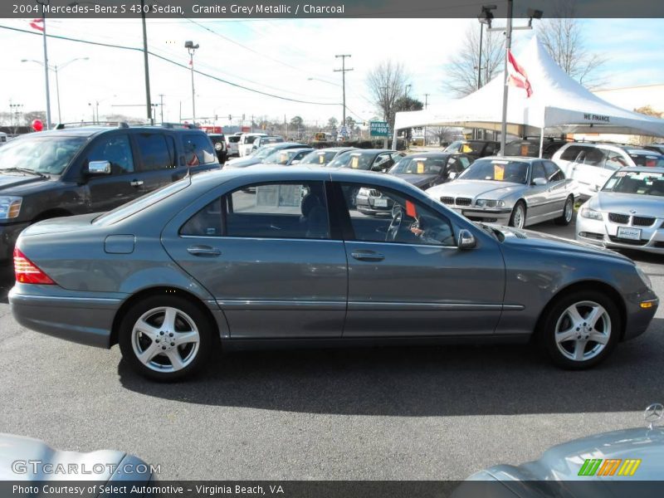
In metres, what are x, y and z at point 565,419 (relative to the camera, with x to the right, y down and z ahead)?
(1.55, 1.13, 3.81)

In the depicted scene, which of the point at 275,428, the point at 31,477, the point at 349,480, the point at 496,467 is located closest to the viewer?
the point at 31,477

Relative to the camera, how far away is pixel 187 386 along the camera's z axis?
421cm

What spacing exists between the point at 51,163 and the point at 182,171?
2215mm

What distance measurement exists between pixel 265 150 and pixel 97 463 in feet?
74.7

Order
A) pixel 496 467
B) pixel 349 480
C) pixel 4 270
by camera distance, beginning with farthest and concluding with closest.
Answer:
pixel 4 270
pixel 349 480
pixel 496 467

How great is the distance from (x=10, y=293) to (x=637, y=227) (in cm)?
820

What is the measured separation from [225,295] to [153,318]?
558mm

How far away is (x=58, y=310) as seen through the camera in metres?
4.08

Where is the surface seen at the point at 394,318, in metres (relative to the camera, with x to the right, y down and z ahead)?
(0.47, 0.52, 4.28)

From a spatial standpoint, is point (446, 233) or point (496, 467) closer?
point (496, 467)

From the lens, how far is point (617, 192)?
9914mm

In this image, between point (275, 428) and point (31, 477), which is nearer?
point (31, 477)

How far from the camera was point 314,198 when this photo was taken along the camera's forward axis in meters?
4.39

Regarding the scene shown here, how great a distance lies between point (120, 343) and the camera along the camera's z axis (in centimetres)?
411

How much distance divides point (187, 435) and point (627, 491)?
2569mm

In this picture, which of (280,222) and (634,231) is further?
(634,231)

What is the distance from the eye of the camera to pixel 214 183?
14.3 feet

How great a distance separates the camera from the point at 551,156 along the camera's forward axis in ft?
63.5

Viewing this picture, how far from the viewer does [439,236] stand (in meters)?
4.42

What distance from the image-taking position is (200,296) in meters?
4.10

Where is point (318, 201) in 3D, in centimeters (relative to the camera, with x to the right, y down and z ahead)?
(-10, -36, 438)

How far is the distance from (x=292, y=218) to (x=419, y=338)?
1326mm
